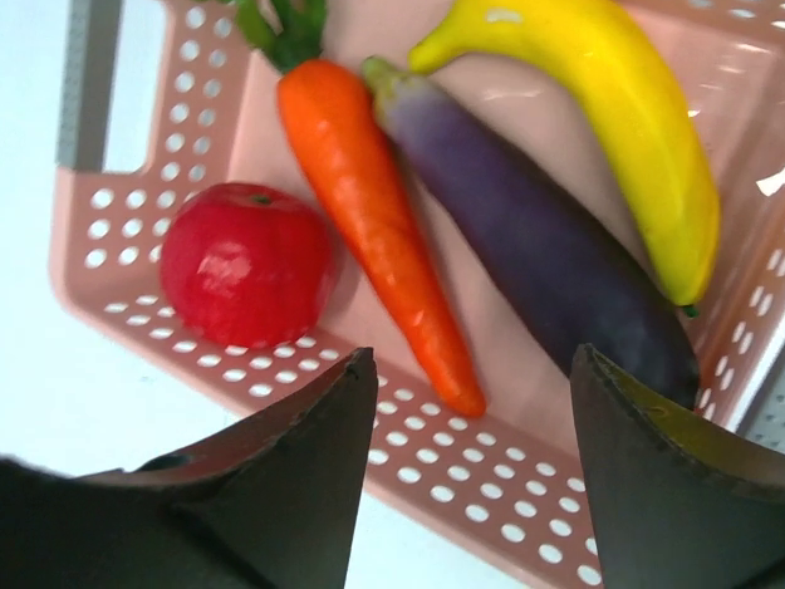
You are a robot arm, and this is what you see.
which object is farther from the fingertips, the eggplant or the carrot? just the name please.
The carrot.
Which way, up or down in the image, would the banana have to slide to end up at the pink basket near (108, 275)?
Down.
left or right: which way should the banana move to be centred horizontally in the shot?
Left.
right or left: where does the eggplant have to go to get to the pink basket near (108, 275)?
Left.
